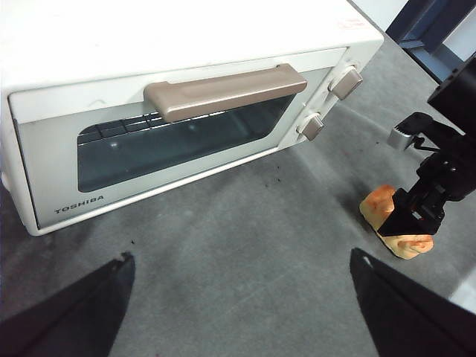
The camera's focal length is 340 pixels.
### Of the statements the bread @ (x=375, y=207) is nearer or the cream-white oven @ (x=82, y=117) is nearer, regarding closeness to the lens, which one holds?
The cream-white oven is nearer.

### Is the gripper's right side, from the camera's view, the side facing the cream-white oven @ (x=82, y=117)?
No.

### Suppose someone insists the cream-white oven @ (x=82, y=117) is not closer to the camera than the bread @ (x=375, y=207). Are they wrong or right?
Wrong.

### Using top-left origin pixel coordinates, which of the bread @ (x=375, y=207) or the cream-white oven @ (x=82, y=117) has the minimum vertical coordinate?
The cream-white oven.

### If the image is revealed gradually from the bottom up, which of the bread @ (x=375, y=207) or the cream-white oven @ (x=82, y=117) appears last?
The cream-white oven.

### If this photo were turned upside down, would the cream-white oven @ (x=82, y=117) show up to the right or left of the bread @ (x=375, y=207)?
Right.

